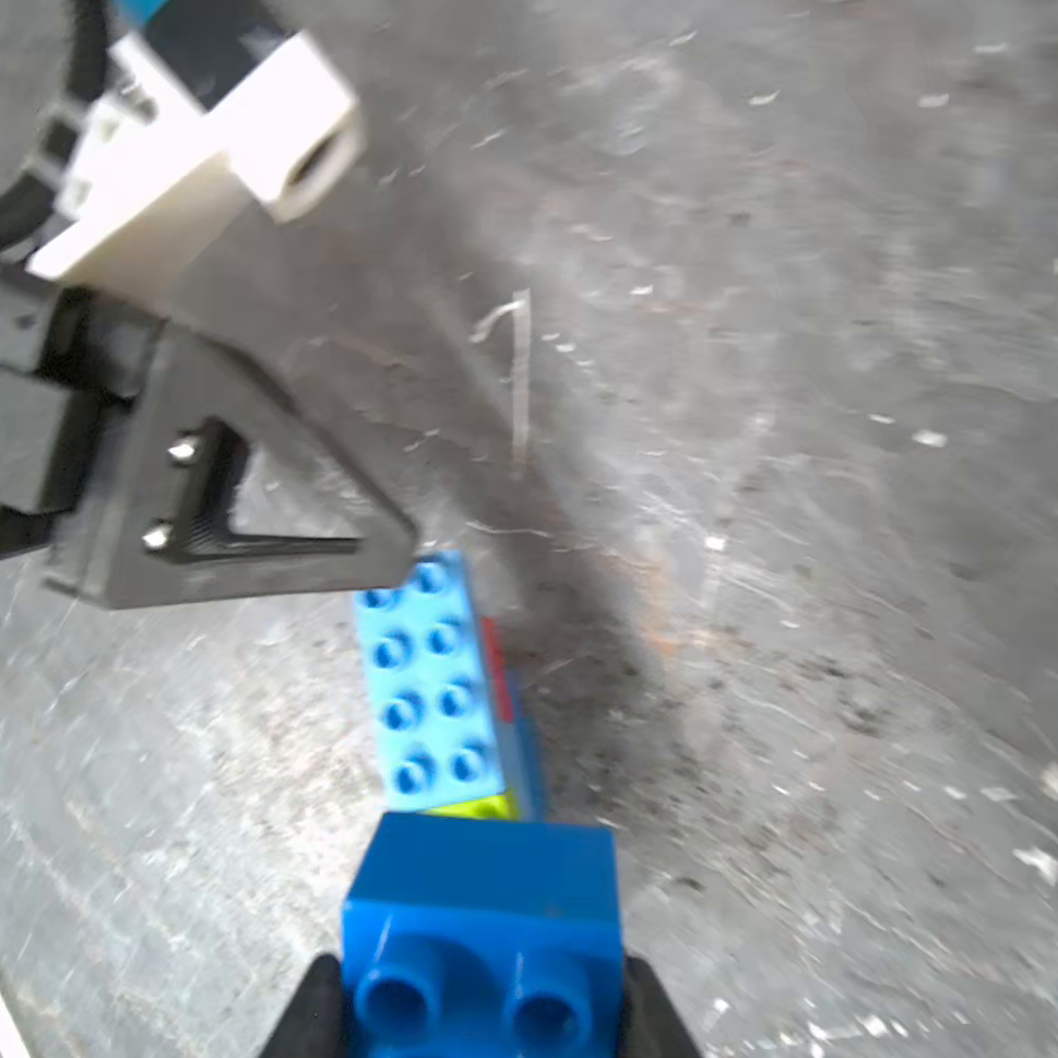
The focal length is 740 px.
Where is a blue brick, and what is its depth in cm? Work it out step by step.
Position in the image: (482, 935)
Edge pixels: (348, 992), (618, 1011)
Size in pixels = √((618 - 348)² + (1011 - 992)²) = 271 px
True size ≈ 3.0 cm
Depth = focal length · true size / size in pixels = 740 · 3.0 / 271 = 8.2 cm
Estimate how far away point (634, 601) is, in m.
0.268
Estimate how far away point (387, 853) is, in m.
0.091
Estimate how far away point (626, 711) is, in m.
0.266
